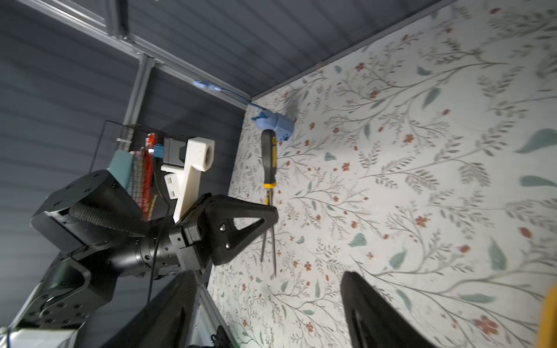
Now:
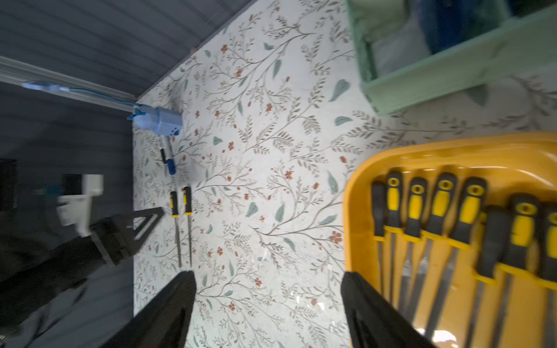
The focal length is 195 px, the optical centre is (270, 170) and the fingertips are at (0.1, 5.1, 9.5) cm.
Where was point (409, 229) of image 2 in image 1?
out of view
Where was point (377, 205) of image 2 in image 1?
out of view
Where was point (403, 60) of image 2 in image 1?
out of view
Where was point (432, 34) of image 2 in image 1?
out of view
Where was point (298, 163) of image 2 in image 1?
[440, 212]
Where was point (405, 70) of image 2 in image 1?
out of view
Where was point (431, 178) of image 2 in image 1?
out of view
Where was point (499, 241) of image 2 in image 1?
out of view
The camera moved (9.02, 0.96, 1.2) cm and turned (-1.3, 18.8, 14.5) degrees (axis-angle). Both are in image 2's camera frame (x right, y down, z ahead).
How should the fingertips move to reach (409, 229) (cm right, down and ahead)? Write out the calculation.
Same point in image 1: out of view, so can't triangulate
Depth ≈ 20.3 cm
Right of the camera ≈ 14.5 cm
Down from the camera ≈ 5.7 cm
From the fingertips = (right, down, depth) - fingertips = (14.5, 5.7, 20.3) - (0.1, 5.1, 9.5) = (14.4, 0.6, 10.8) cm
Would closing now pinch that exact spot? no
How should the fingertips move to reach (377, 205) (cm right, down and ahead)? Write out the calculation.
Same point in image 1: out of view, so can't triangulate
Depth ≈ 21.7 cm
Right of the camera ≈ 12.0 cm
Down from the camera ≈ 3.6 cm
From the fingertips = (right, down, depth) - fingertips = (12.0, 3.6, 21.7) - (0.1, 5.1, 9.5) = (11.9, -1.5, 12.2) cm
Would closing now pinch that exact spot? no
